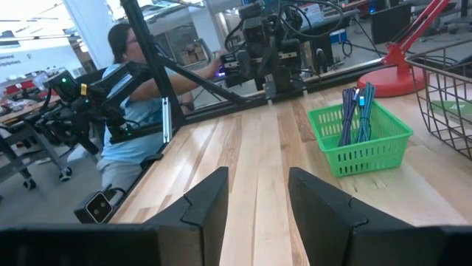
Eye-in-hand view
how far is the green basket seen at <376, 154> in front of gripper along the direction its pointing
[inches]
7 in
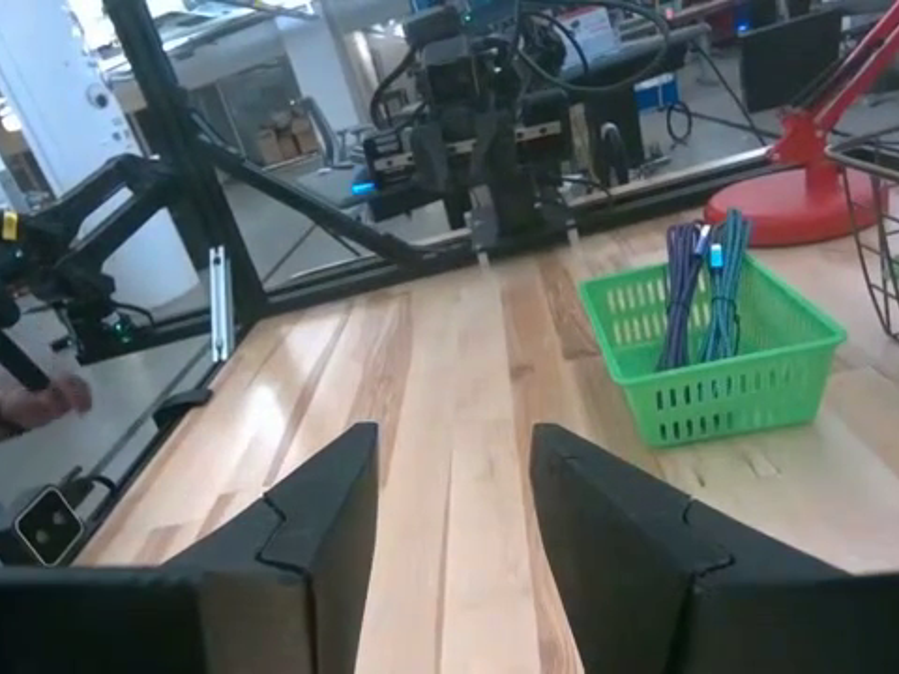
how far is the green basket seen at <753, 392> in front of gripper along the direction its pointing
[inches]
7 in
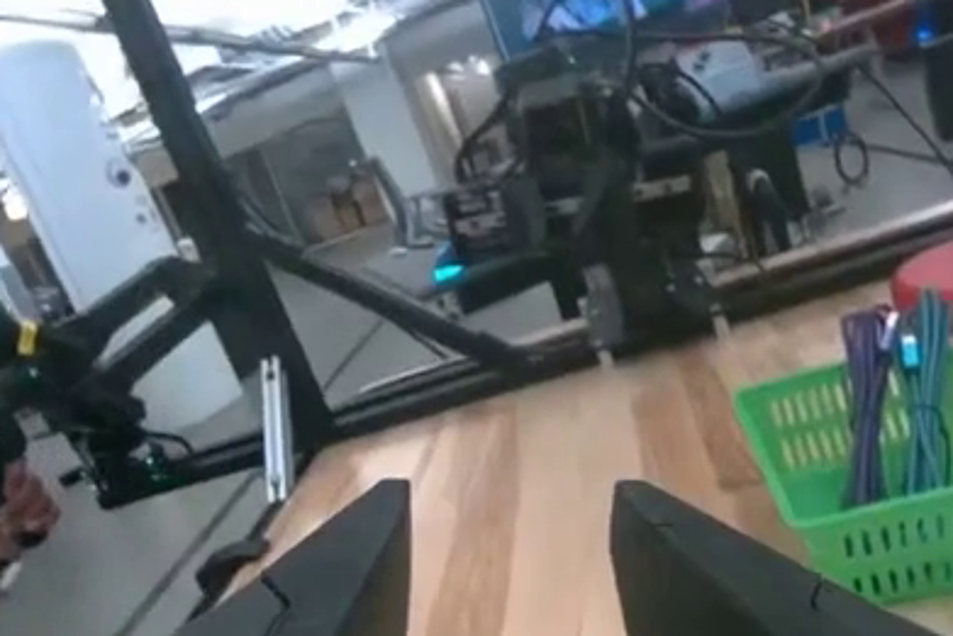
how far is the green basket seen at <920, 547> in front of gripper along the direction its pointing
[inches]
7 in
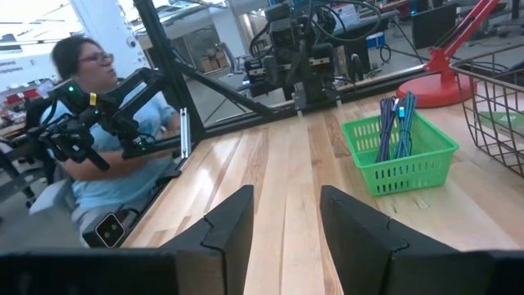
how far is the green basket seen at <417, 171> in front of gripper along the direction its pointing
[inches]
7 in
